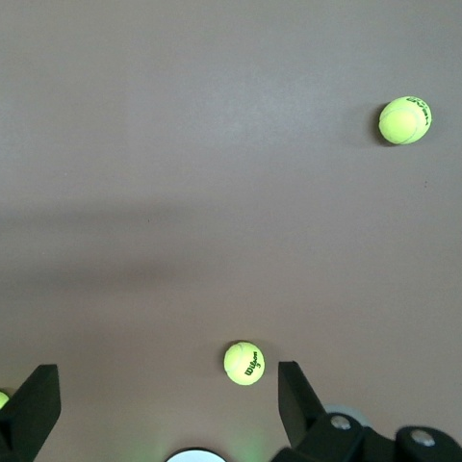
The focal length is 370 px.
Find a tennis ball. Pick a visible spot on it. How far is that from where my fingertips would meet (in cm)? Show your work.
Where the fingertips would meet: at (169, 368), depth ≈ 16.4 cm
Tennis ball: at (406, 119), depth ≈ 52.1 cm
Ahead = object depth - fingertip depth = 52.1 - 16.4 = 35.7 cm
Right of the fingertips ≈ 31.1 cm
Down from the fingertips ≈ -21.9 cm
Distance = √(ahead² + right² + down²) = √(35.7² + 31.1² + (-21.9)²) = 52.2 cm
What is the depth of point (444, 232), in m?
0.606
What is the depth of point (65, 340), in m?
0.667
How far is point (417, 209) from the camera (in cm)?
60.0
